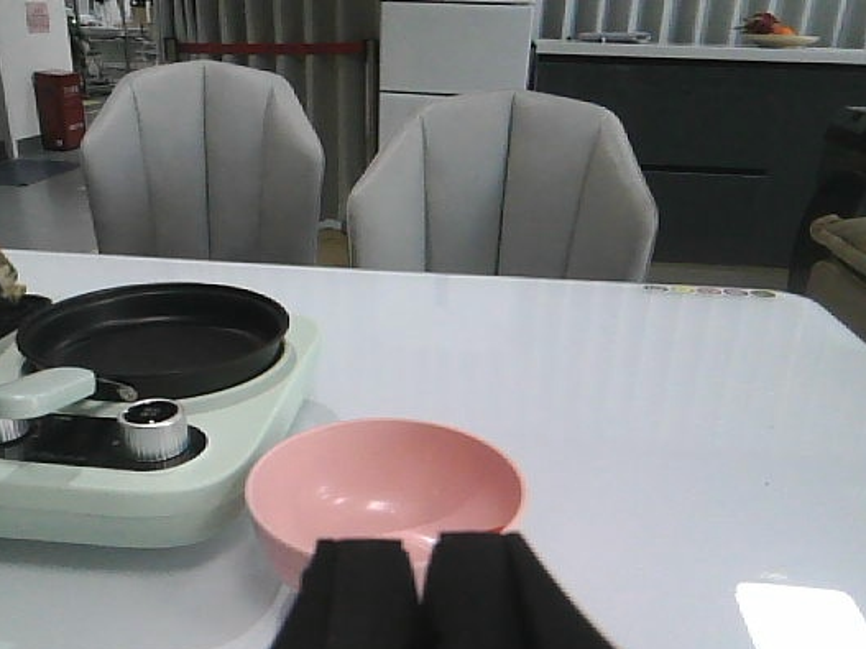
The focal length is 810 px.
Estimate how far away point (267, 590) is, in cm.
40.2
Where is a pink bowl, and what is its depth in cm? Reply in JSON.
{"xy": [403, 480], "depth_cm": 43.8}
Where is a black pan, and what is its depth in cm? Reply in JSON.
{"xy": [173, 340], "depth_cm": 55.1}
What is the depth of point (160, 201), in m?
1.753
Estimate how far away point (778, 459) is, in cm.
54.2
